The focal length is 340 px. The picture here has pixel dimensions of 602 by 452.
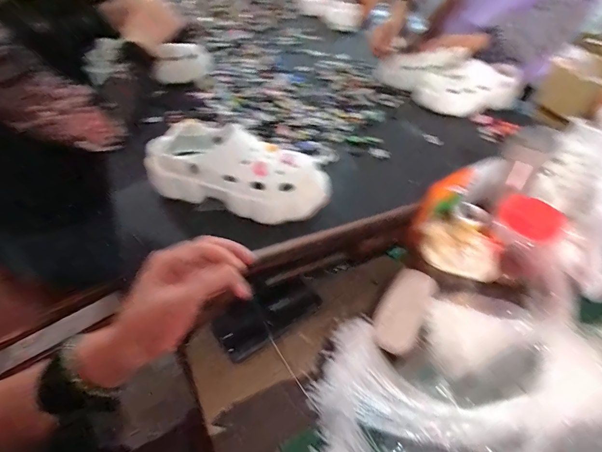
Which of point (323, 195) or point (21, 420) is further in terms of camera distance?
point (323, 195)

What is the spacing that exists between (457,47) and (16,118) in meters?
0.973

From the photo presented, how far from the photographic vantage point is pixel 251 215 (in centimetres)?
51.6

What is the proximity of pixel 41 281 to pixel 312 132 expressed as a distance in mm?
766

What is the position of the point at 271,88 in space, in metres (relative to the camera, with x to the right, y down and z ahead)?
(-0.074, -0.348, 0.868)

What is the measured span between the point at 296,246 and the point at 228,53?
0.875 meters

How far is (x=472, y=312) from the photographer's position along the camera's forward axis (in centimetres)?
52.2

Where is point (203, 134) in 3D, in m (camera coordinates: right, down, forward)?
(-0.155, -0.145, 0.545)

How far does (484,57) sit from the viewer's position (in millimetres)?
900

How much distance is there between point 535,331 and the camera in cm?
49.8

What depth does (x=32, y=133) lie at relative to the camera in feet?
1.870

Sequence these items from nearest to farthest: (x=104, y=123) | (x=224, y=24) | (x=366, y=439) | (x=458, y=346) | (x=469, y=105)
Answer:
(x=366, y=439) < (x=458, y=346) < (x=104, y=123) < (x=469, y=105) < (x=224, y=24)

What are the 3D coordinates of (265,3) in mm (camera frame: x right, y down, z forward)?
(-161, -1011, 1556)

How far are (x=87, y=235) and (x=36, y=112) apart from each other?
0.385 m

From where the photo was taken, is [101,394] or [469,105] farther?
[469,105]

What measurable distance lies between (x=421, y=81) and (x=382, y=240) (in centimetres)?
51.6

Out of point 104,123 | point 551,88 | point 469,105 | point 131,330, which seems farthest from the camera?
point 551,88

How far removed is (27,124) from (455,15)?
110.9cm

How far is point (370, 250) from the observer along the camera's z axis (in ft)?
2.051

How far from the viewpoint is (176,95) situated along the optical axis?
84.7 cm

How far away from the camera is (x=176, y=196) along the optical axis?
532mm

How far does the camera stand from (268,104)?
77.3 cm

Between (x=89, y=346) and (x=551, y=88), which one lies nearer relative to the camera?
(x=89, y=346)
